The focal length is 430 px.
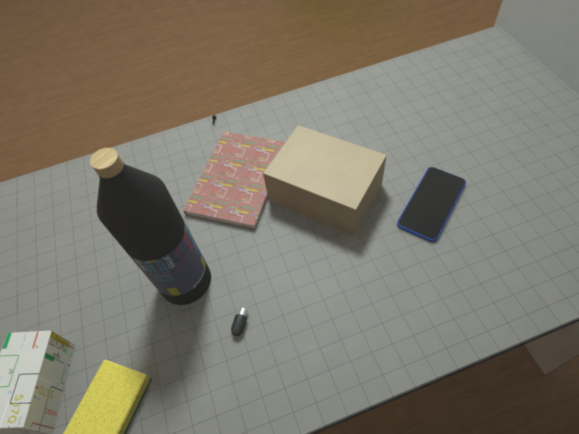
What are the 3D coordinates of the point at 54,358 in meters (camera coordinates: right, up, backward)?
(-0.340, -0.205, -0.621)

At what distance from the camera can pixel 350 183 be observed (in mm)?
702

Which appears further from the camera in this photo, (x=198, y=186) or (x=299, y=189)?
(x=198, y=186)

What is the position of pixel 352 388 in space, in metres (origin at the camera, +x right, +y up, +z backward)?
(0.090, -0.242, -0.606)

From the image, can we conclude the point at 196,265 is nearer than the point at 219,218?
Yes

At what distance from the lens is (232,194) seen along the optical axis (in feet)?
2.611

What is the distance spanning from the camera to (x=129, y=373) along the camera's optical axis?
61.8 centimetres

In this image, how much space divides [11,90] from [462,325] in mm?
2614

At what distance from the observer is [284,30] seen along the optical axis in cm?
244.6

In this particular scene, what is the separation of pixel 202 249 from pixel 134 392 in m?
0.249

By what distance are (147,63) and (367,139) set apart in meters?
1.924

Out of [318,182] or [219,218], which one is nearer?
[318,182]

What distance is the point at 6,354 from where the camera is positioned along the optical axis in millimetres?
604

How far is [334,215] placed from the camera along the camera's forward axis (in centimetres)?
71.9

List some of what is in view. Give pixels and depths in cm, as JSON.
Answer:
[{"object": "phone", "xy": [431, 204], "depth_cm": 75.5}, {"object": "book", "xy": [234, 181], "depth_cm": 81.3}, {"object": "box", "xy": [325, 179], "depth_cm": 71.1}, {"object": "plug", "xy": [239, 322], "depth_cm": 65.3}]

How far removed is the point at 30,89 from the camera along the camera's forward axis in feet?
7.686

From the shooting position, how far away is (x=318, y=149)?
2.454ft

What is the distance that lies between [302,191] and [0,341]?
54.5cm
